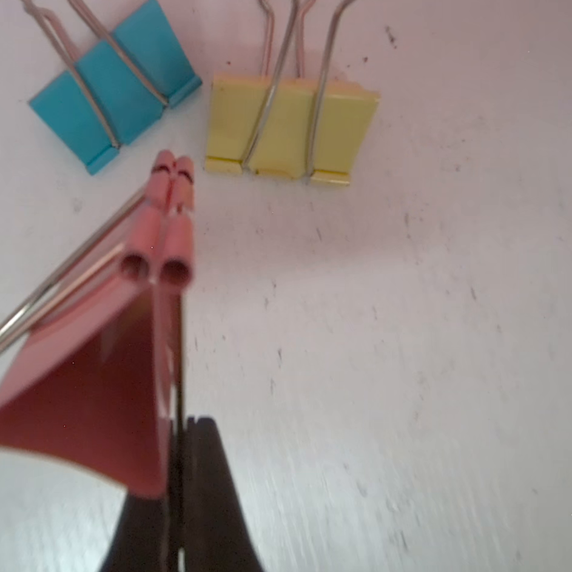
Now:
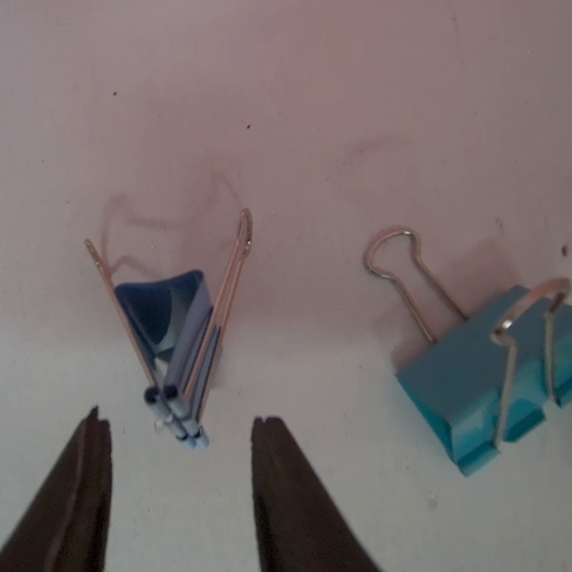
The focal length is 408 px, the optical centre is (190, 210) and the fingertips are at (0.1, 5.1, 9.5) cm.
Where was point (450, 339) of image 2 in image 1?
[85, 60]
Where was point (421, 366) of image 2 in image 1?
[52, 86]
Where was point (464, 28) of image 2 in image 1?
out of view
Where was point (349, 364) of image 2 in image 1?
[8, 103]
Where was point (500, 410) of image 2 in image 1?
[110, 112]
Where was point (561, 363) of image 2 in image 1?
[169, 67]
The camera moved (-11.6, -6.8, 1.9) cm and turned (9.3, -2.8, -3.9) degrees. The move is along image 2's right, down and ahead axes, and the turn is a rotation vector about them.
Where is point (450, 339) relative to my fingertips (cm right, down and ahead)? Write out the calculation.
Same point in image 1: (85, 60)
Lens distortion: small
With the camera's turn undone = (85, 60) rotated by (-9.3, 2.8, 3.9) degrees = (118, 127)
Shift in x = 118 - 450 = -332 px
Pixels from centre = 118 - 190 = -72 px
Depth = (focal length * move right - pixels from centre * move ahead) / shift = (408 * (-11.6) - (-72) * 1.9) / (-332) = (-4732.8 - (-136.8)) / (-332) = -4596 / (-332) = 13.8 cm
Right of the camera: about 8.8 cm
Down from the camera: about 4.1 cm
From the fingertips = (right, down, depth) - fingertips = (8.8, 4.1, 13.8) - (0.1, 5.1, 9.5) = (8.7, -1.0, 4.3) cm
If I closed now, would that point be between the fingertips? no
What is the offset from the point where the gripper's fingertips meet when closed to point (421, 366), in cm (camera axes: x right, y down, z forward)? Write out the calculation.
Same point in image 1: (52, 86)
Lens distortion: small
With the camera's turn undone = (52, 86) rotated by (-9.3, 2.8, 3.9) degrees = (84, 149)
Shift in x = 84 - 421 = -337 px
Pixels from centre = 84 - 190 = -106 px
Depth = (focal length * move right - pixels from centre * move ahead) / shift = (408 * (-11.6) - (-106) * 1.9) / (-337) = (-4732.8 - (-201.4)) / (-337) = -4531.4 / (-337) = 13.4 cm
Right of the camera: about 7.6 cm
Down from the camera: about 4.8 cm
From the fingertips = (right, down, depth) - fingertips = (7.6, 4.8, 13.4) - (0.1, 5.1, 9.5) = (7.5, -0.3, 3.9) cm
If I closed now, would that point be between the fingertips? no
